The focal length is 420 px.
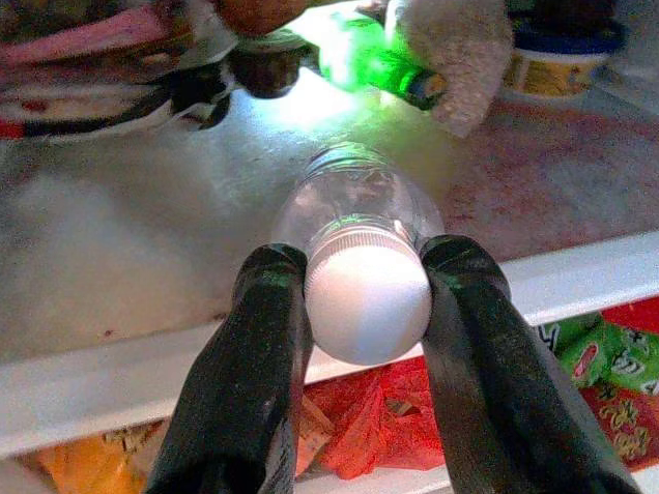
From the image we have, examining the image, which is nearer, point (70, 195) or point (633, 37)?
point (70, 195)

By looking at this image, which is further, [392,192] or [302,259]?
[392,192]

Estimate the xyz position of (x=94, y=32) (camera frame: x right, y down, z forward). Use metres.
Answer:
(-0.153, -0.140, 0.277)

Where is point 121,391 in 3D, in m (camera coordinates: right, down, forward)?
(-0.076, 0.053, 0.156)

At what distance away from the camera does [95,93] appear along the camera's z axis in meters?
0.294

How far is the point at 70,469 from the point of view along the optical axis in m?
0.261

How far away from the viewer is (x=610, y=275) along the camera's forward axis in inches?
8.13

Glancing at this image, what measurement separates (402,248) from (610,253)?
0.612ft

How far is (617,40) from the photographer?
373mm

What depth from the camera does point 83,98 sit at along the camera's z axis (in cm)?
29.4

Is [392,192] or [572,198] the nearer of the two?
[392,192]

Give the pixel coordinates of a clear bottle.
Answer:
[355,206]

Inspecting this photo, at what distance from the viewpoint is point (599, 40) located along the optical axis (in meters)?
0.367

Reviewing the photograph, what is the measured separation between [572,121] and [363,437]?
1.002ft

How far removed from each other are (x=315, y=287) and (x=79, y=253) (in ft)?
0.651

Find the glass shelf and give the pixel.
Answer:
(122, 258)

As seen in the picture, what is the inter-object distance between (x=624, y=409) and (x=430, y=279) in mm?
356

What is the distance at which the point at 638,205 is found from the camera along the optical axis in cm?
25.9

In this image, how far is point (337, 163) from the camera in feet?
0.462
